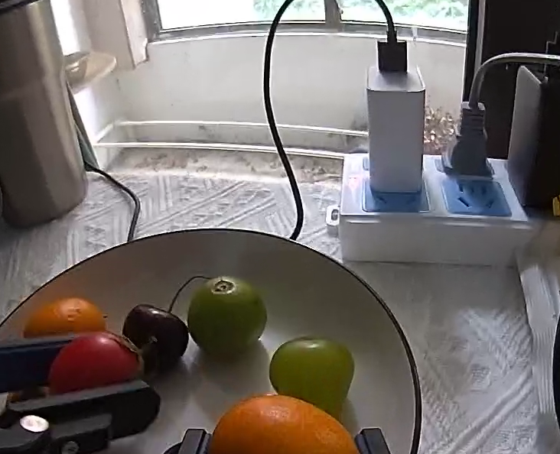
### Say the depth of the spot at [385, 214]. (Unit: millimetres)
~225 millimetres

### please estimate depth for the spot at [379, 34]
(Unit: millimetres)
~1586 millimetres

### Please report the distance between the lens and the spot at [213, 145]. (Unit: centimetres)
~192.1 centimetres

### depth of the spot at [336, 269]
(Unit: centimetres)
~18.7 centimetres

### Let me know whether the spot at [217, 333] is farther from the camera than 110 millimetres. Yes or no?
yes

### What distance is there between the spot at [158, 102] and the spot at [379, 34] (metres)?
~0.959 metres

